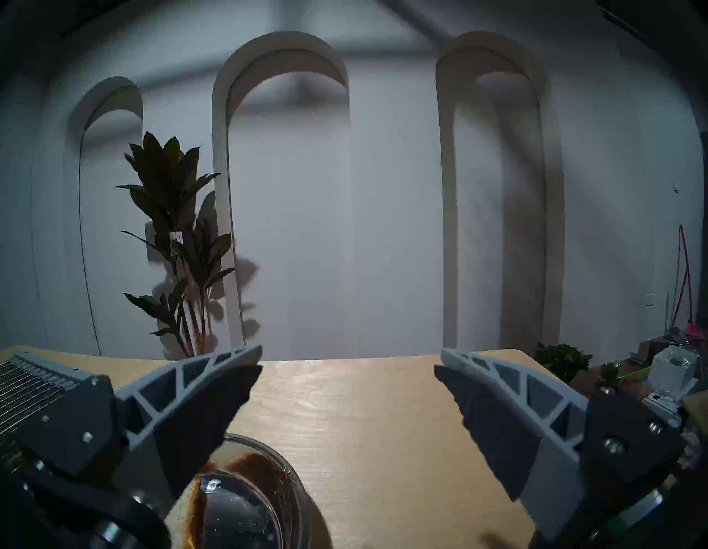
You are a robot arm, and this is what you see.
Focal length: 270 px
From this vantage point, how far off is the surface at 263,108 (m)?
1.60 metres.
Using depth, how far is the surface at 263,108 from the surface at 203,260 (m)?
1.02 metres.
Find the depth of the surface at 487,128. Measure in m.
1.61 metres.
